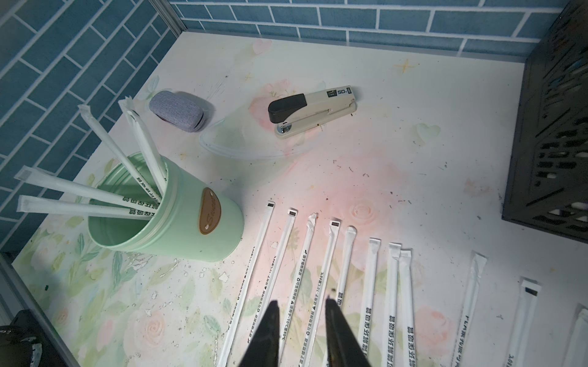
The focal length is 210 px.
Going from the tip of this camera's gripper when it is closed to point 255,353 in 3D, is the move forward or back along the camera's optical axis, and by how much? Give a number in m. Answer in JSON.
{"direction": "back", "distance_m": 0.030}

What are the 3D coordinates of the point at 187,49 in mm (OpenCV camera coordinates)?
(-314, -379, 595)

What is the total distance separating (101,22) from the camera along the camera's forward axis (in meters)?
0.522

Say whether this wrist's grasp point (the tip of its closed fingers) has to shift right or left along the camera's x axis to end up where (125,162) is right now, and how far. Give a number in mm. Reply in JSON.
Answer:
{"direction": "left", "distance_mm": 193}

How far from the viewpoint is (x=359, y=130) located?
0.359 meters

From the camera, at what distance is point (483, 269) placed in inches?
9.83

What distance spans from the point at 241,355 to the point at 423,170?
359mm

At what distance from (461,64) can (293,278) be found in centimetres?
43.6

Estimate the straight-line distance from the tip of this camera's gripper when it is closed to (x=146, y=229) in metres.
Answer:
0.181

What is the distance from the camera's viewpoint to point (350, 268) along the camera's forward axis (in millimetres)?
287

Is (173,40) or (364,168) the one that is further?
(173,40)

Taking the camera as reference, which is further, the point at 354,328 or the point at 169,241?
the point at 354,328

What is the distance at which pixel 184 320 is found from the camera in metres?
0.321

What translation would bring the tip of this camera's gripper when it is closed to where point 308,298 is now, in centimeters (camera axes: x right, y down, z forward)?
(1.6, 8.9, 19.2)

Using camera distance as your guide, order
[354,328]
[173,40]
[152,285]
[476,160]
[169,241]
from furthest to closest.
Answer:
1. [173,40]
2. [152,285]
3. [476,160]
4. [354,328]
5. [169,241]

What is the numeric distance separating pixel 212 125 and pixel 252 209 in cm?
22.1

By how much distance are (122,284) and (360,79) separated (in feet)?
1.863

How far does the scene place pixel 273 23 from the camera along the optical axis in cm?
52.3

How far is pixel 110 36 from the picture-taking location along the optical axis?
21.40 inches

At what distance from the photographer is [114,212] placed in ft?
0.783

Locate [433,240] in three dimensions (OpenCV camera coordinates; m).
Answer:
(0.181, 0.062, 0.274)

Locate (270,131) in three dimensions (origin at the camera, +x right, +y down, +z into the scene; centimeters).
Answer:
(-5.1, -11.0, 40.9)

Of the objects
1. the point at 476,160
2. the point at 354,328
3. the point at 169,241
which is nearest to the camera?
the point at 169,241

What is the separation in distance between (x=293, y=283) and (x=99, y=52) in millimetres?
724

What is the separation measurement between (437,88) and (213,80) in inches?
18.98

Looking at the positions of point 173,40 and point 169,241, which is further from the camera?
point 173,40

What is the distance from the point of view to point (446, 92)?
343 millimetres
